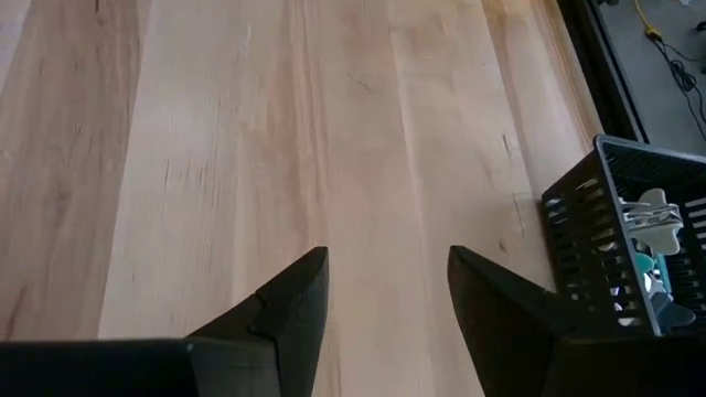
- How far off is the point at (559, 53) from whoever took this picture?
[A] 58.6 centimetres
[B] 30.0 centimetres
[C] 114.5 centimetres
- [B] 30.0 centimetres
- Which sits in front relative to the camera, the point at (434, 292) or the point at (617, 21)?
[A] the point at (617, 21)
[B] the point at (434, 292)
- [B] the point at (434, 292)
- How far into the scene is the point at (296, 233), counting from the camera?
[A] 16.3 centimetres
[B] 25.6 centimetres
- [A] 16.3 centimetres
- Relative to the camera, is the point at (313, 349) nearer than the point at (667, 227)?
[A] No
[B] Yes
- [B] Yes
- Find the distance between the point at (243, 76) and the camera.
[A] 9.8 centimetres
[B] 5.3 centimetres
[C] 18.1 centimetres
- [C] 18.1 centimetres
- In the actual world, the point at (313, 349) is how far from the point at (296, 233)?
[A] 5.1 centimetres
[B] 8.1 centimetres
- [B] 8.1 centimetres
